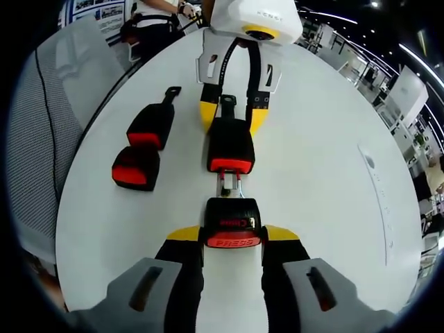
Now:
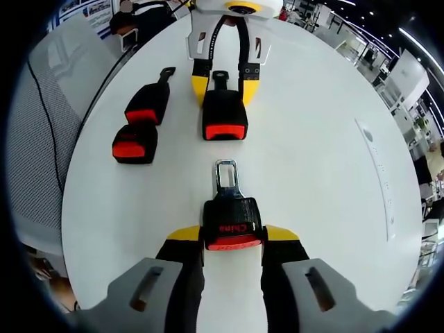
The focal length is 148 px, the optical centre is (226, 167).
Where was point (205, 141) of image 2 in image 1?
[209, 172]
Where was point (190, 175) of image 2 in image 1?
[192, 206]
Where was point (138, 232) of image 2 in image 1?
[136, 258]
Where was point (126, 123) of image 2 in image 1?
[128, 144]
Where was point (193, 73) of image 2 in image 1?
[202, 99]
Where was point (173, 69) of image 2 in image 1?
[179, 88]
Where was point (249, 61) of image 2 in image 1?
[259, 89]
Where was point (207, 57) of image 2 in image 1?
[217, 82]
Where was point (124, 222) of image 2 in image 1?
[122, 247]
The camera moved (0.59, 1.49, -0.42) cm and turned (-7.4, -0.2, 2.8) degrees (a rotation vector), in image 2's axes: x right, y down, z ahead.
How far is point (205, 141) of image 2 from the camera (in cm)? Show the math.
Match in image 1: (209, 172)
Lens distortion: small
With the camera's turn undone = (209, 172) rotated by (7.4, 0.2, -2.8) degrees = (209, 154)
Parallax in y = 154 − 141 = 13 px
Pixels from centre = 154 − 167 = -13 px
Depth = (focal length × move down − pixels from centre × move ahead) / parallax = (148 × 1.49 − (-13) × (-0.42)) / 13 = (220.52 − 5.46) / 13 = 215.06 / 13 = 16.5 cm
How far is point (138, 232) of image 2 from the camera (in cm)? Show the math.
Match in image 1: (136, 258)
Lens distortion: too large to triangulate
Depth by eye ≈ 12.3 cm
